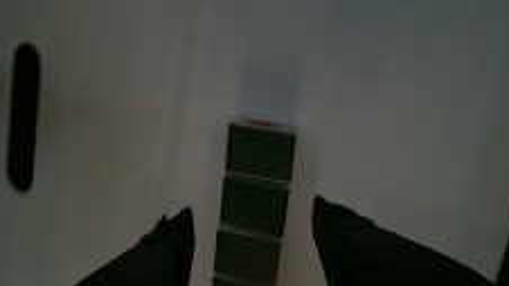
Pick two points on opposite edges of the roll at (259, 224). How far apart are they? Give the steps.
Real span ≈ 3.4 cm
Edges: (222, 220), (283, 227)
Span in the image = sqrt((283 - 222)^2 + (227 - 220)^2) = 61 px
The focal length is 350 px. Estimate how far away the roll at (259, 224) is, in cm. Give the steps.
Distance = focal length * real span / span in the image = 350 * 3.4 / 61 = 19.5 cm
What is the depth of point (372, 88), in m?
0.200
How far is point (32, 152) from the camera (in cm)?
23.2
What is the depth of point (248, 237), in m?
0.200
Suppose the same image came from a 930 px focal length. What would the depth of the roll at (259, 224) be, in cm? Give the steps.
Distance = focal length * real span / span in the image = 930 * 3.4 / 61 = 51.8 cm
